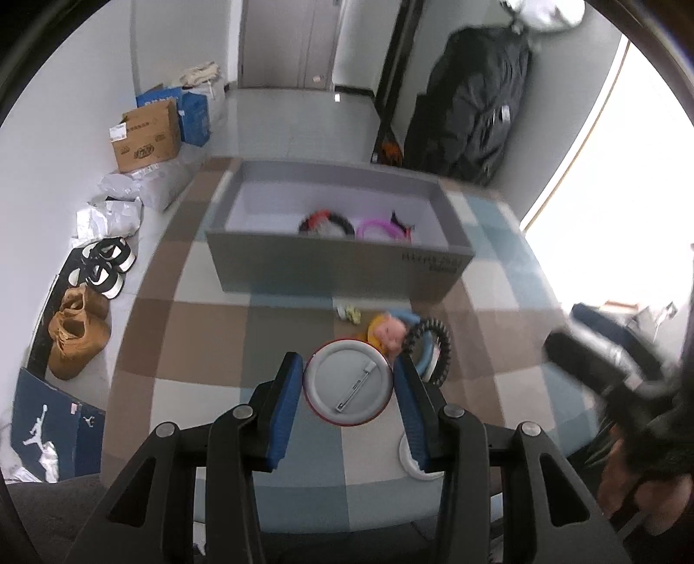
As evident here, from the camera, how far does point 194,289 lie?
0.187 metres

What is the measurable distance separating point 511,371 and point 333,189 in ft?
0.740

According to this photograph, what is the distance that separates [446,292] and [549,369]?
0.137 meters

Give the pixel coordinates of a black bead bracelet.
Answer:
(434,347)

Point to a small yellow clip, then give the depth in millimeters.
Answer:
(349, 313), 193 millimeters

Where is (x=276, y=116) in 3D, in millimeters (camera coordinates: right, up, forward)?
(-443, 1143, 1383)

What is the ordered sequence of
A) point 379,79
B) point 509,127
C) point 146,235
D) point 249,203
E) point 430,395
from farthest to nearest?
1. point 379,79
2. point 146,235
3. point 509,127
4. point 249,203
5. point 430,395

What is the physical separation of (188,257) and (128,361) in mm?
103

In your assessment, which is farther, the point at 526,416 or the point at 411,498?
the point at 526,416

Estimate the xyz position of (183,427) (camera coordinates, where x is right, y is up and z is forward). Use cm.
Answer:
(-10.3, -8.3, 13.1)

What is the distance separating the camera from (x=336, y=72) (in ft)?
5.683

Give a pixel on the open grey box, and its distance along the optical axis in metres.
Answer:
(330,269), 0.177 metres

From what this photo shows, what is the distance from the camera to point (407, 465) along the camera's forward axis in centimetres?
14.0

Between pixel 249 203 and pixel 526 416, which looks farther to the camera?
pixel 249 203

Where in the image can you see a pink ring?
(378,228)

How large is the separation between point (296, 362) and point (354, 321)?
0.292 ft

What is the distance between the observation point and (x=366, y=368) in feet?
0.386

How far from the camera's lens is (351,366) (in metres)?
0.119

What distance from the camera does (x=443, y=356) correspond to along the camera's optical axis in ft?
0.595

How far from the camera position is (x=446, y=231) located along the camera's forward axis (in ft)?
0.690

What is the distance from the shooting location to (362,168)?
21.3cm
